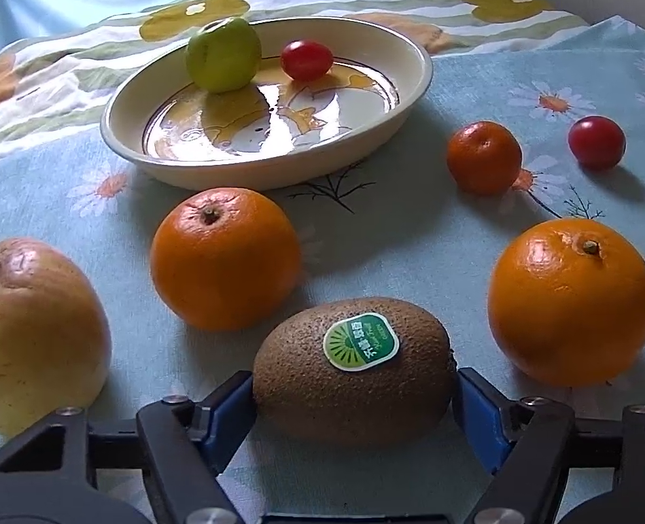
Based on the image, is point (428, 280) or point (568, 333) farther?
point (428, 280)

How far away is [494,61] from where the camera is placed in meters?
0.337

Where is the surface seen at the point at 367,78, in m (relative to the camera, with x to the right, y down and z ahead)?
(0.029, -0.124, 0.313)

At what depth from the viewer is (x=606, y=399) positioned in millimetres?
150

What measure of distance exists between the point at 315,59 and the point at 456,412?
250 mm

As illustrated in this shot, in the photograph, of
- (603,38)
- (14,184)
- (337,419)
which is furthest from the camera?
(603,38)

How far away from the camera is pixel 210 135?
11.12 inches

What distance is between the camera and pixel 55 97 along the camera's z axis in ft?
2.711

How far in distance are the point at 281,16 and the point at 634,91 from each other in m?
0.817

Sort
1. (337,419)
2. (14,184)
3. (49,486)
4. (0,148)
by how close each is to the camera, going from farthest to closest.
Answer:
1. (0,148)
2. (14,184)
3. (337,419)
4. (49,486)

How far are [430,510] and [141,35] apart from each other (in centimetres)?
110.7

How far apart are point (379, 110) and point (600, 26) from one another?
303 millimetres

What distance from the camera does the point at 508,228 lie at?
214 millimetres

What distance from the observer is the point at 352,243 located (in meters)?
0.217

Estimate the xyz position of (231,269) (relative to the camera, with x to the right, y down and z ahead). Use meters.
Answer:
(-0.032, 0.003, 0.169)

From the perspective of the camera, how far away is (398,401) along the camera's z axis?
0.415ft

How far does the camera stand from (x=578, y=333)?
13.2cm

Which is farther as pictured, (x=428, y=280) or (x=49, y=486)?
(x=428, y=280)

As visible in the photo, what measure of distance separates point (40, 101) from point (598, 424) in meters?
1.041

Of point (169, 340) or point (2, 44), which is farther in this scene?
point (2, 44)

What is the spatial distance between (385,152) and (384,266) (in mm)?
83

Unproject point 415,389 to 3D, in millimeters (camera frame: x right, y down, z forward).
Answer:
(25, 35, 127)

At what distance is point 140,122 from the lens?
0.292 m
